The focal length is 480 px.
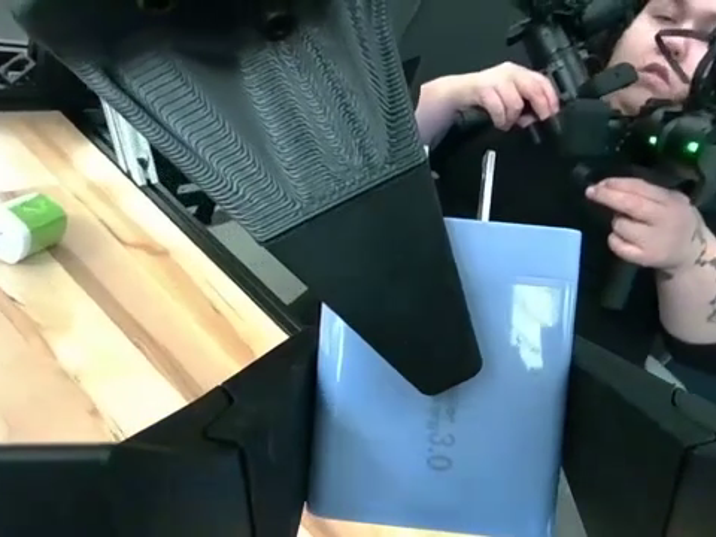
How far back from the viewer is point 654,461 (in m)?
0.06

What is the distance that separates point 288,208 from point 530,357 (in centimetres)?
4.7

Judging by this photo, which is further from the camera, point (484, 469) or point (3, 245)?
point (3, 245)

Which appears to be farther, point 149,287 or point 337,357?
point 149,287

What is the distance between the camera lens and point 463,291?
7.6cm

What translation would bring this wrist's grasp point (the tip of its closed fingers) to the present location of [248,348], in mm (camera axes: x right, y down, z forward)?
(-91, 34, 224)

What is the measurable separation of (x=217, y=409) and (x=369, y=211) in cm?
3.5

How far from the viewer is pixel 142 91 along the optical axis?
59mm

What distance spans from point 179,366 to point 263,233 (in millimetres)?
257

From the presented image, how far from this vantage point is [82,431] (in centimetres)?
24.4

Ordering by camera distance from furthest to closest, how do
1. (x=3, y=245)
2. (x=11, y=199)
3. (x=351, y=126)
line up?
(x=11, y=199) → (x=3, y=245) → (x=351, y=126)

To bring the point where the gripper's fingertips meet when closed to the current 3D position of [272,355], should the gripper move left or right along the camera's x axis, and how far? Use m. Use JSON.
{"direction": "left", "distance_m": 0.032}

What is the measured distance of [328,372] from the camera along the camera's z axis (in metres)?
0.08

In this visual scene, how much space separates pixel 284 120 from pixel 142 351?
269 mm

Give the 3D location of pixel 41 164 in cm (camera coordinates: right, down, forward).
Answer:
(-23.2, -7.6, 36.8)

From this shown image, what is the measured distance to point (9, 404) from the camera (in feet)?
0.79

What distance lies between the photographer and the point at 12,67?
0.40 meters

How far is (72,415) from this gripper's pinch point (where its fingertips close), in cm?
21.8

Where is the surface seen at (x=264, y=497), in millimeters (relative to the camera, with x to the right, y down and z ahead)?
(-13, 32, 69)

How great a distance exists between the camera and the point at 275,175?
0.210 ft

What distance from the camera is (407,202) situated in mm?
67

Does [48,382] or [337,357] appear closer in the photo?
[337,357]

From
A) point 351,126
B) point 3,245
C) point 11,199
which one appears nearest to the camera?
point 351,126

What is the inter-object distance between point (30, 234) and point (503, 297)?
1.059 feet

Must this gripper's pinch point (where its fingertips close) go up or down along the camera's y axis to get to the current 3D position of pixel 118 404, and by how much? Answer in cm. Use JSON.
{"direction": "down", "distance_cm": 5.2}

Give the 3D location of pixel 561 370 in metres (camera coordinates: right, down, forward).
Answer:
(0.035, 0.017, 0.080)
